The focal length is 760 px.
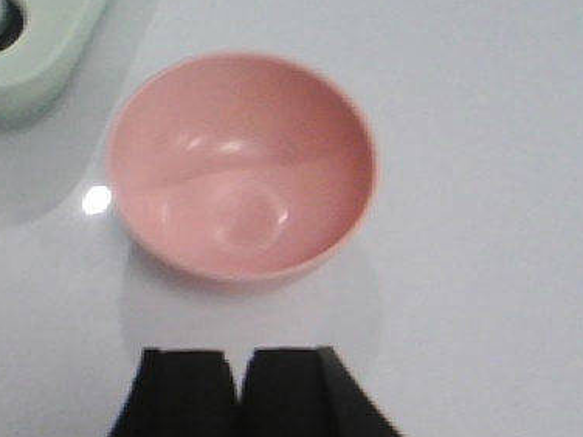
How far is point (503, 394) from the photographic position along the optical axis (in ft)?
1.287

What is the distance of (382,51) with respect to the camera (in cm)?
50.6

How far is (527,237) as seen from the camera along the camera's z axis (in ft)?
1.458

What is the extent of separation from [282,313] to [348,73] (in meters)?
0.175

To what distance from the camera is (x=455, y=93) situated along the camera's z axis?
496 mm

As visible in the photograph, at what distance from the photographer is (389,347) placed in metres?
0.396

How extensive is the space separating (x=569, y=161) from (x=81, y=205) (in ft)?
0.954

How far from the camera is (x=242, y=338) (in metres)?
0.387

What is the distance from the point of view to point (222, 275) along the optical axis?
13.65 inches

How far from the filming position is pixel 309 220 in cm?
40.5

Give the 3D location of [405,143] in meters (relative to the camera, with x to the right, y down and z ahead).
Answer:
(0.068, -0.046, 0.468)

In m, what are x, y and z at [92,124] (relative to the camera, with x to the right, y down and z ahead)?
(-0.118, -0.056, 0.443)

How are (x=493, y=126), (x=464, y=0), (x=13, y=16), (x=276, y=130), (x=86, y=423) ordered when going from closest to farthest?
1. (x=86, y=423)
2. (x=13, y=16)
3. (x=276, y=130)
4. (x=493, y=126)
5. (x=464, y=0)

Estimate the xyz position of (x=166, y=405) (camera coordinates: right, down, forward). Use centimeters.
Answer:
(-1.6, 2.4, 9.6)

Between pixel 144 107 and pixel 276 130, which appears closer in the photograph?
pixel 144 107

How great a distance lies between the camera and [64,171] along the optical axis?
423mm

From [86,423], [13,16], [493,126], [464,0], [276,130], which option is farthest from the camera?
[464,0]

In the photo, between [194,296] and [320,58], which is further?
[320,58]

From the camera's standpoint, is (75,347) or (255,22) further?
(255,22)

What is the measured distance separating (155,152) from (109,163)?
0.186 ft

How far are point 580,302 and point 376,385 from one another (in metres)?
0.125

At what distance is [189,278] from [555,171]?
0.774ft

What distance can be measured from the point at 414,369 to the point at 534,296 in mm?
83
